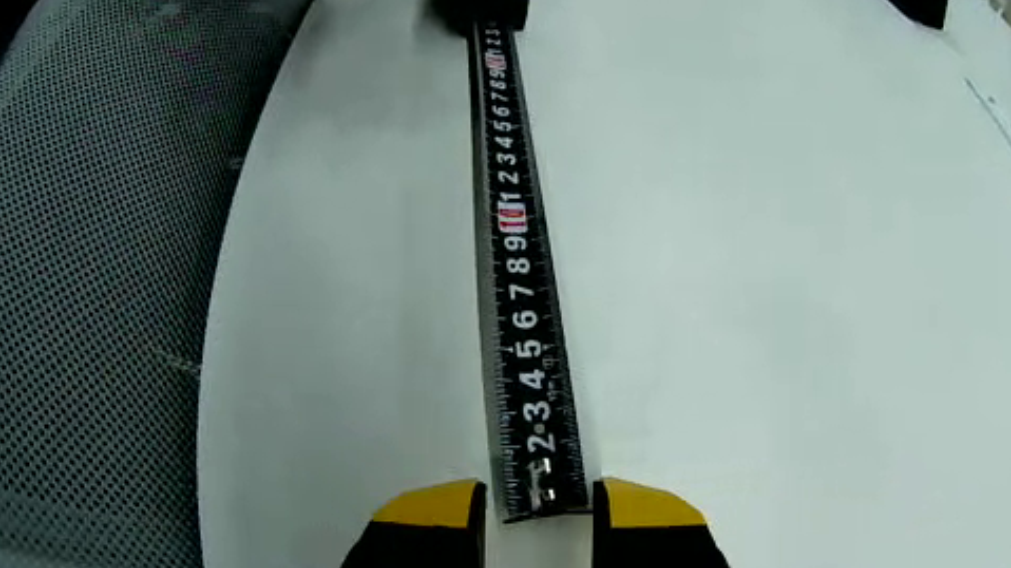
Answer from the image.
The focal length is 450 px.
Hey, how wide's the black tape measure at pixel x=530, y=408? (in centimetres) Probably around 2.5 centimetres.
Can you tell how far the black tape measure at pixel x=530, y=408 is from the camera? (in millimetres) It's about 132 millimetres away.
